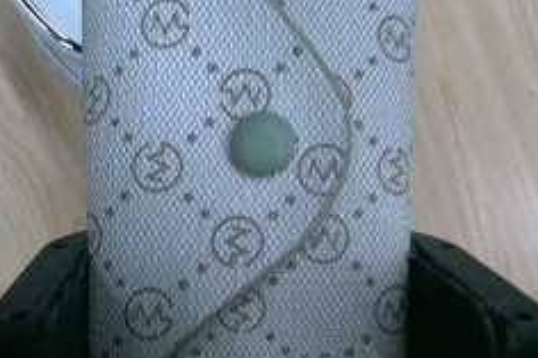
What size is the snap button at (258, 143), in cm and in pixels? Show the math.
True size ≈ 1.1 cm
Endpoints: (229, 143), (297, 143)
Size in pixels = 297 - 229 = 68 px
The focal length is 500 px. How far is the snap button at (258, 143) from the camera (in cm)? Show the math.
Depth = focal length × true size / size in pixels = 500 × 1.1 / 68 = 8.1 cm
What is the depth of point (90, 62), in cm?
8.2
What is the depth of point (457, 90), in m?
0.290
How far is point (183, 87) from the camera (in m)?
0.079
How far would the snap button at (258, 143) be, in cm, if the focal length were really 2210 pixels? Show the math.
Depth = focal length × true size / size in pixels = 2210 × 1.1 / 68 = 35.8 cm
